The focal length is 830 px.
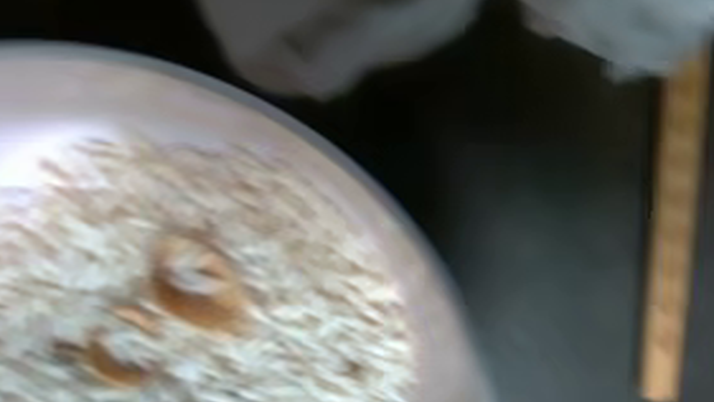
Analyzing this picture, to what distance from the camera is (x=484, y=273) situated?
16.0cm

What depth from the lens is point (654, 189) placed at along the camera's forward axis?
15.4cm

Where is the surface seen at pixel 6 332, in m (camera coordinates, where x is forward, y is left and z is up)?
(0.155, 0.062, -0.024)

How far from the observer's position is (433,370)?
0.145 metres

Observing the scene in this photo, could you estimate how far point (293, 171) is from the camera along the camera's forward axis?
150 mm

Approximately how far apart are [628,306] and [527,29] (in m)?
0.058

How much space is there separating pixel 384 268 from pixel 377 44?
40 millimetres

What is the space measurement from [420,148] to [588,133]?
1.26 inches

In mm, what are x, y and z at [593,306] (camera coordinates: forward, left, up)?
(160, -47, -21)

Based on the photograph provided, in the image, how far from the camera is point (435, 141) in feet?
0.514

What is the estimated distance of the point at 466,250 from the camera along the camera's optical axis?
159mm

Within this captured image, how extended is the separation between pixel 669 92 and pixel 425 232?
0.053 metres

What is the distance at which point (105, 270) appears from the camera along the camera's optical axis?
0.155 metres

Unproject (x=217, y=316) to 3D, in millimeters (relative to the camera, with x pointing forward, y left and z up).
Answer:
(152, 25, -21)

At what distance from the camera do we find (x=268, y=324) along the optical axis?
15.2 centimetres

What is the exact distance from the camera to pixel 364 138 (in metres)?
0.157

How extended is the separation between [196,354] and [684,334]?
0.313ft
